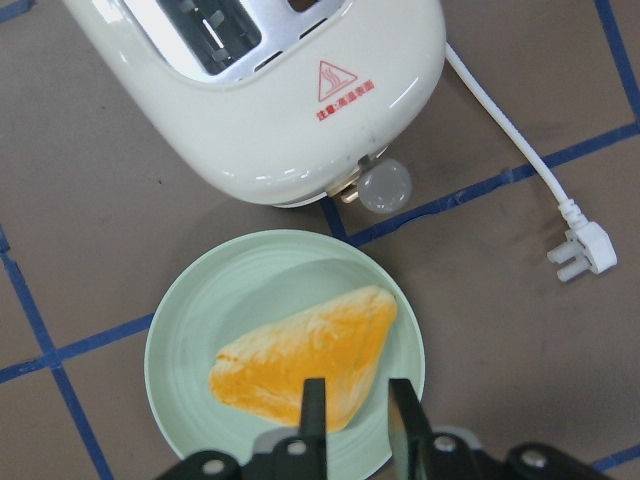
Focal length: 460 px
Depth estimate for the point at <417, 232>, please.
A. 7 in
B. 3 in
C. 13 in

C.

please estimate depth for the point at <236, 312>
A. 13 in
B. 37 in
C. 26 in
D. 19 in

A.

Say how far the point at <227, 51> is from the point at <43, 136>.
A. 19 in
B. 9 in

B.

